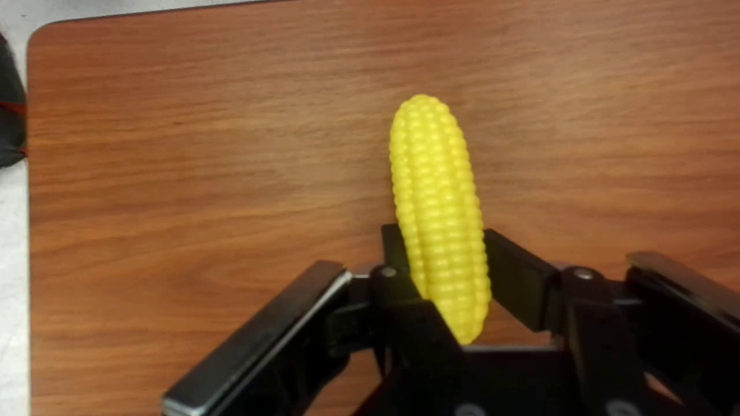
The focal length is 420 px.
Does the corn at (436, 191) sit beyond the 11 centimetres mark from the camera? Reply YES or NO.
YES.
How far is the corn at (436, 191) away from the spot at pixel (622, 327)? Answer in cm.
~7.6 centimetres.
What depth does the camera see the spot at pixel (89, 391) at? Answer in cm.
~19.1 centimetres.
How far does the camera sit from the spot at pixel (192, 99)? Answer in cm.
~20.1 centimetres.
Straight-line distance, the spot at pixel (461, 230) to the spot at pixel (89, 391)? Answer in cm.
~17.9 centimetres.
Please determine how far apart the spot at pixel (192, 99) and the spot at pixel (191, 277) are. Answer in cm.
~8.4 centimetres.
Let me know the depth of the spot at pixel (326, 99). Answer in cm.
~20.1 centimetres.
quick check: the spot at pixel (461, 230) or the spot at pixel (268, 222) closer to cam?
The spot at pixel (461, 230).
